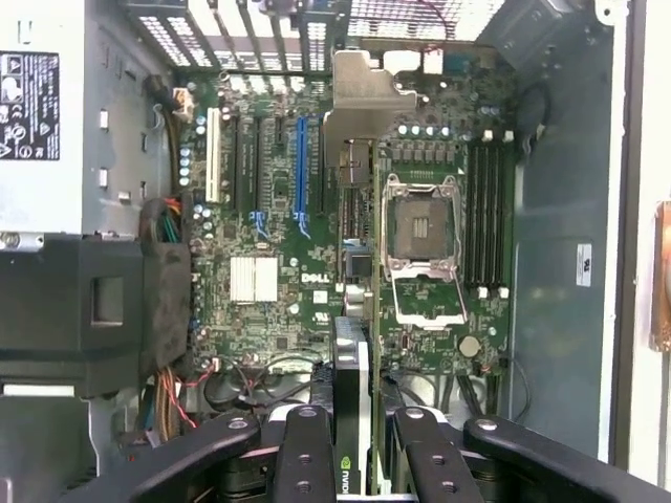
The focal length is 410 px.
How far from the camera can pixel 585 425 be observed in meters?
0.28

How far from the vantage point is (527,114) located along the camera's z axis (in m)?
0.38

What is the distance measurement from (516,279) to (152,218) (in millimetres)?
329

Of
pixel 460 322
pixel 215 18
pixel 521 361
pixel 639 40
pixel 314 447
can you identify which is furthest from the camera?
pixel 521 361

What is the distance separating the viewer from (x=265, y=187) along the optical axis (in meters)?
0.39

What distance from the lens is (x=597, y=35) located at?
27.1cm

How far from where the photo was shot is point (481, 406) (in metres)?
0.42

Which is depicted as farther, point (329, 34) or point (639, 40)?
point (329, 34)

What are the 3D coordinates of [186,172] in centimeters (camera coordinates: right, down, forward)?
(-13.8, -7.8, 38.3)

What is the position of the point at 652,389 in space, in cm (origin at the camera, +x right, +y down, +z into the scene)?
(33.8, 14.2, 43.4)

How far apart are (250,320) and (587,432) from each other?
28.4cm

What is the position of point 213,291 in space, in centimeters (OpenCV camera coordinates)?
(-11.6, 3.4, 39.4)

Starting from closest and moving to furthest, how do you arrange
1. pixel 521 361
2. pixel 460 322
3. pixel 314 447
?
pixel 314 447
pixel 460 322
pixel 521 361

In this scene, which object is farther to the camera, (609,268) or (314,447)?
(609,268)

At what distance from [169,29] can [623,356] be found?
39.0 centimetres

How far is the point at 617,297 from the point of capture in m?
0.25

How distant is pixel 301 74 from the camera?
39.0cm

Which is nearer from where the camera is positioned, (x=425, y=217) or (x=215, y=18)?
(x=215, y=18)

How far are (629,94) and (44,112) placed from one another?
355 mm

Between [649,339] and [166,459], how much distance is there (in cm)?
51.0

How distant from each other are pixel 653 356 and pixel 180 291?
1.583 ft

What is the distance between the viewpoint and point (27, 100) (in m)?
0.24

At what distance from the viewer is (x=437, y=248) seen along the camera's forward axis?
1.304 ft
